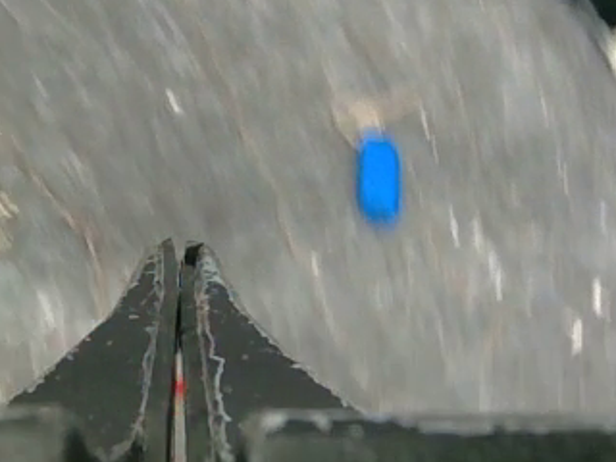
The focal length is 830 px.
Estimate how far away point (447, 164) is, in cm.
42.2
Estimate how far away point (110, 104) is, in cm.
40.7
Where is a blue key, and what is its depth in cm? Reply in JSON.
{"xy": [378, 154], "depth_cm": 40.9}
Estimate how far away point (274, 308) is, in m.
0.37
